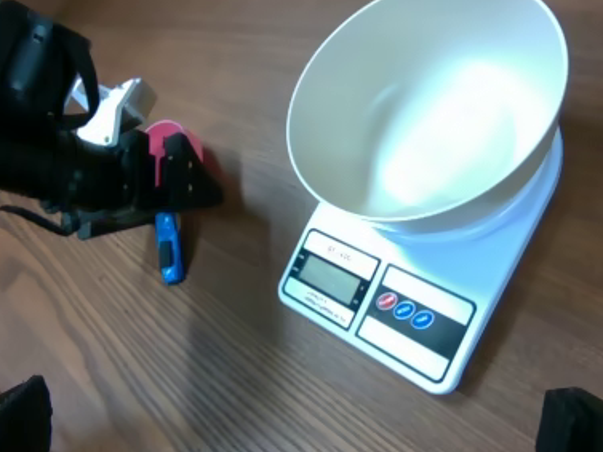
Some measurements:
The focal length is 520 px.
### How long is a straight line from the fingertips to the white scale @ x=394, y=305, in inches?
10.2

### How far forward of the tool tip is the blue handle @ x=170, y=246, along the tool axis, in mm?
351

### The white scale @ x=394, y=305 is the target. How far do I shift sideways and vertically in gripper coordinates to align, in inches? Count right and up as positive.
(2.3, -4.9)

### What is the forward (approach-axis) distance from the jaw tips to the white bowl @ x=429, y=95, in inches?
11.9

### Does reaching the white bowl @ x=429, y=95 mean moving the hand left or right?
right

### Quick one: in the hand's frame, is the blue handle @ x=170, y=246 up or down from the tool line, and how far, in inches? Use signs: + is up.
-5.8

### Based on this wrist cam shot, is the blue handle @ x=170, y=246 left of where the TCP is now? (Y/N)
Y

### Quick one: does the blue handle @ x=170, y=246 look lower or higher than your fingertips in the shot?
higher

